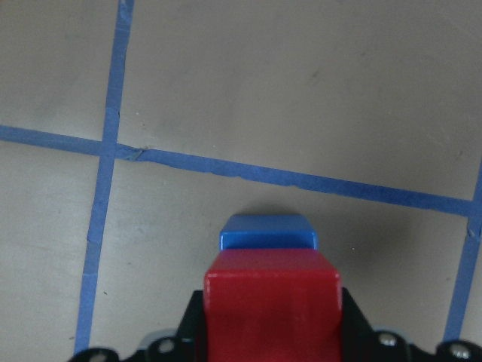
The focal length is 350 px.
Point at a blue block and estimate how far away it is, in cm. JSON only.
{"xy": [245, 231], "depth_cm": 17.8}
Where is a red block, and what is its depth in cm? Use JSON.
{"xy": [273, 299], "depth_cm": 13.6}
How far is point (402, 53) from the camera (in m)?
0.213
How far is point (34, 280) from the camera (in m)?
0.237
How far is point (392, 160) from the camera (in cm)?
21.8
